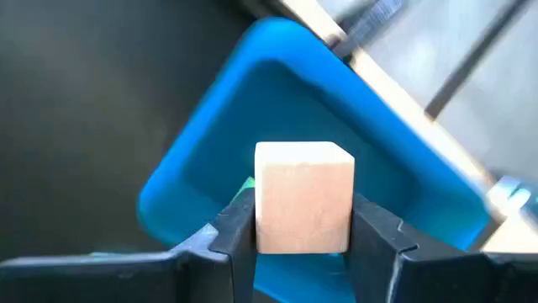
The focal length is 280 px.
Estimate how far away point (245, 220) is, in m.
0.08
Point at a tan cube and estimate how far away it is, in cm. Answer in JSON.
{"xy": [303, 169], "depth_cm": 8.4}
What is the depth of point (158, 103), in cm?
19.0
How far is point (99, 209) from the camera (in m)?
0.19
